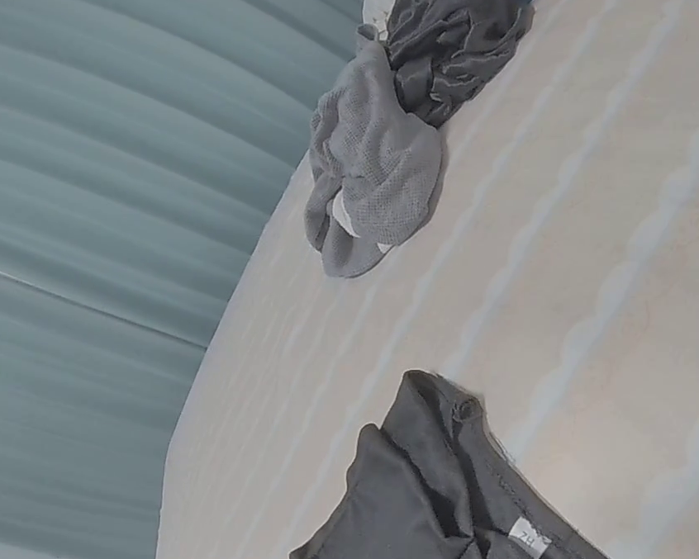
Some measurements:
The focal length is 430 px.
Can you tell how far the spot at pixel column 657, row 206 is from the camera (centimetres)? Format: JSON
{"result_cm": 17.0}
Check: the spot at pixel column 689, row 536 nearer than 5cm to camera? Format: JSON
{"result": false}
Camera-wise, the spot at pixel column 488, row 461 or the spot at pixel column 188, row 98, which is closer? Format: JSON
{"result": "spot at pixel column 488, row 461"}
What's the distance from my viewpoint to the spot at pixel column 479, row 335 (centimetres)? Format: JSON
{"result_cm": 24.0}
how far between the spot at pixel column 188, row 98 and the spot at pixel column 488, row 461
Report lengths in centimetres. Format: JSON
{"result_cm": 157.8}
